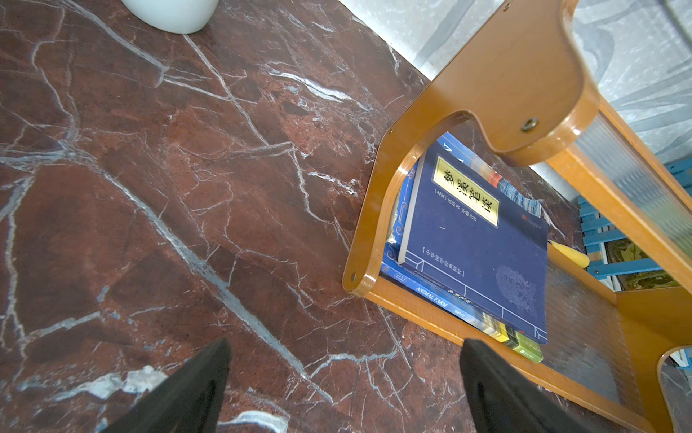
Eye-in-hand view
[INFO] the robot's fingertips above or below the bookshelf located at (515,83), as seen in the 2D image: below
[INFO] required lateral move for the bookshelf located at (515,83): right
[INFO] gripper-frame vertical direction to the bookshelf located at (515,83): up
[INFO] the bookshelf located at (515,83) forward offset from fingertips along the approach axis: 7.9 cm
